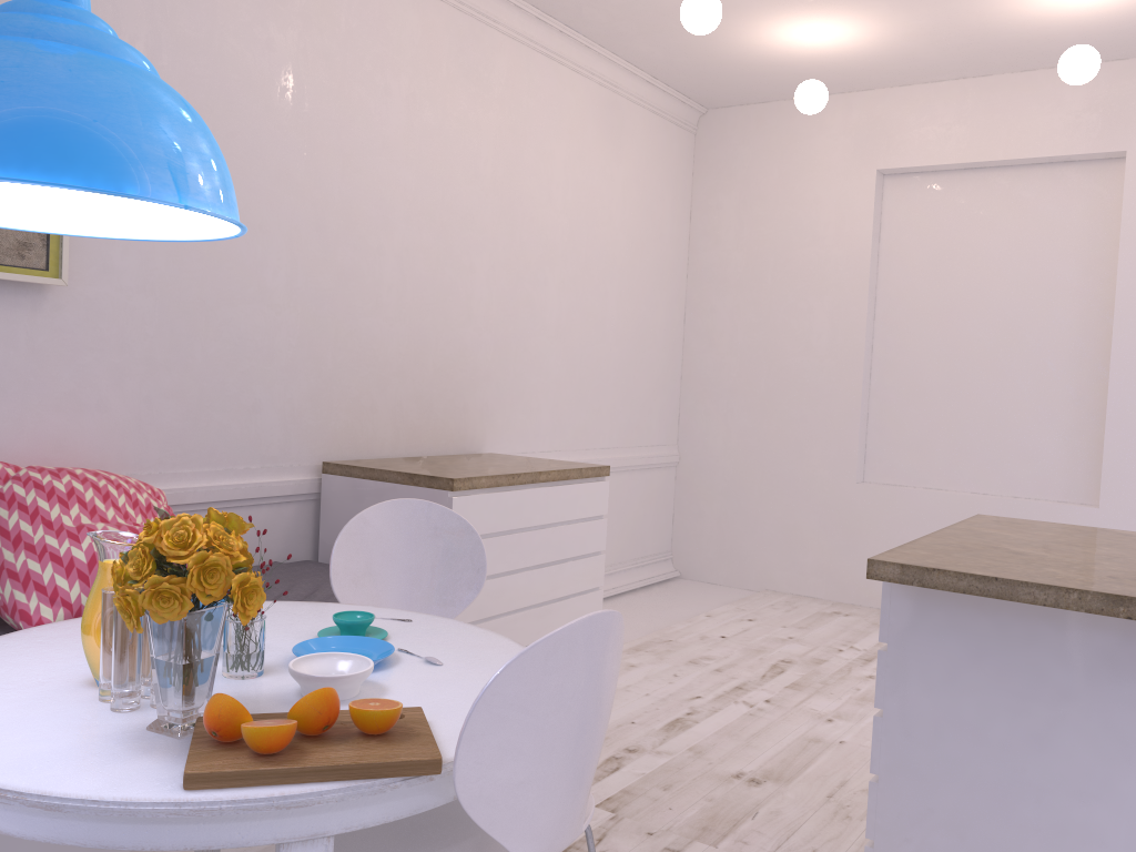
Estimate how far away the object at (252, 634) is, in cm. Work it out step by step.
Edge pixels: (259, 530), (245, 678)
True span ~ 27.6 cm
Span in the image = sqrt((259 - 245)**2 + (678 - 530)**2) = 149 px
Focal length ~ 980 px
Depth = focal length * true span / span in the image = 980 * 27.6 / 149 = 181.5 cm
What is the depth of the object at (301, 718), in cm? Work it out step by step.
Edge pixels: (204, 724), (401, 713)
True span ~ 28.8 cm
Span in the image = sqrt((401 - 204)**2 + (724 - 713)**2) = 197 px
Depth = focal length * true span / span in the image = 980 * 28.8 / 197 = 143.3 cm
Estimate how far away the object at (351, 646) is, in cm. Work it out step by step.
Edge pixels: (295, 644), (392, 653)
True span ~ 19.1 cm
Span in the image = sqrt((392 - 295)**2 + (653 - 644)**2) = 97 px
Depth = focal length * true span / span in the image = 980 * 19.1 / 97 = 193.0 cm
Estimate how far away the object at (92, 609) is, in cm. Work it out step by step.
Edge pixels: (129, 532), (100, 700)
True span ~ 29.6 cm
Span in the image = sqrt((129 - 100)**2 + (700 - 532)**2) = 170 px
Depth = focal length * true span / span in the image = 980 * 29.6 / 170 = 170.6 cm
